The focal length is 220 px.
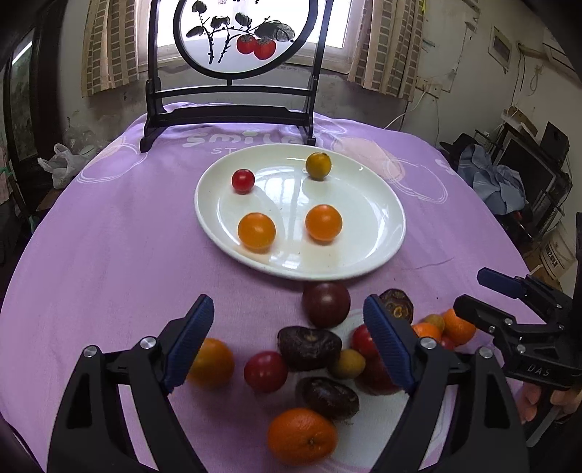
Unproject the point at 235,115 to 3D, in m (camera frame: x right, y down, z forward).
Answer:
(-0.111, -0.261, 0.412)

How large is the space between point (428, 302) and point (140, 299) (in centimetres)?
29.9

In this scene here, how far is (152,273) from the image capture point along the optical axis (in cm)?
19.0

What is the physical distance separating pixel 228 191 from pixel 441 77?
1.356m

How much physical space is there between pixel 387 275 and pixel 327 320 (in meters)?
0.106

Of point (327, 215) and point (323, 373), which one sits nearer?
point (323, 373)

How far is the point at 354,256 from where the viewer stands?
0.231 meters

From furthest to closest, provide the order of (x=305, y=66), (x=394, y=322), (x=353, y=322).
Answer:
1. (x=305, y=66)
2. (x=353, y=322)
3. (x=394, y=322)

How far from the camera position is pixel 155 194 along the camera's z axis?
10.45 inches

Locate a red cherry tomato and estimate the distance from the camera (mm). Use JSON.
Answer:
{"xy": [242, 180], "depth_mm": 270}

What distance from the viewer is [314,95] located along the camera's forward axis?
15.32 inches

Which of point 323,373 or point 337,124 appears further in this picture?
point 337,124

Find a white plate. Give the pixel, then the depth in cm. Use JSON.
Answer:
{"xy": [363, 203], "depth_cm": 29.9}

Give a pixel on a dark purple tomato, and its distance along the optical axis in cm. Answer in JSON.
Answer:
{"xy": [326, 303], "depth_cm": 16.6}

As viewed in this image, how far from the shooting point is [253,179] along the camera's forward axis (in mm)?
278

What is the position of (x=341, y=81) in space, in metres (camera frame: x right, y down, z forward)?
(0.260, -0.763, 0.863)

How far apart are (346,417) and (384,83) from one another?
1045 millimetres

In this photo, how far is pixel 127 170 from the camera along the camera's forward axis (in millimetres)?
299

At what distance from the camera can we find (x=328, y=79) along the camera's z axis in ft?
2.816

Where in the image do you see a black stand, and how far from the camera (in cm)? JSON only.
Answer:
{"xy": [232, 120], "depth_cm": 41.6}

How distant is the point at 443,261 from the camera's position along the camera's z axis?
10.13 inches
